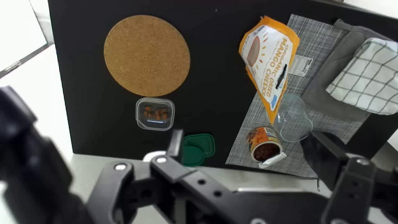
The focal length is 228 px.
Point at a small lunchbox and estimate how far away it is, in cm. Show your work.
Location: (140, 120)
Opposite edges: (135, 112), (174, 116)
Size in the image = sqrt((174 - 135)**2 + (116 - 112)**2) = 39 px
True size ~ 9.8 cm
Distance = focal length * true size / size in the image = 228 * 9.8 / 39 = 57.3 cm
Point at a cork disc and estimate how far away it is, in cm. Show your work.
Location: (147, 56)
Opposite edges: (103, 55), (190, 55)
Size in the image = 190 - 103 = 87 px
True size ~ 18.5 cm
Distance = focal length * true size / size in the image = 228 * 18.5 / 87 = 48.5 cm
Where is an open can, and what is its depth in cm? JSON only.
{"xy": [261, 140], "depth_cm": 57.6}
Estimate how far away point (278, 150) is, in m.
0.610
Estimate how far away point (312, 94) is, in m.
0.549
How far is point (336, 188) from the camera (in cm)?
8.9
